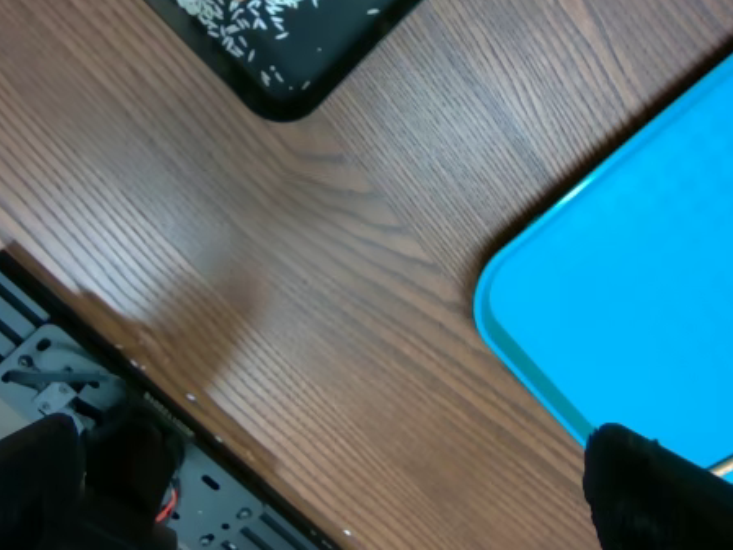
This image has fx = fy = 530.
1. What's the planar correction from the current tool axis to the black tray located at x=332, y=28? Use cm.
0.3 cm to the left and 5.7 cm up
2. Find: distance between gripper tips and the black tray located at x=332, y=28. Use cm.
~26.3 cm
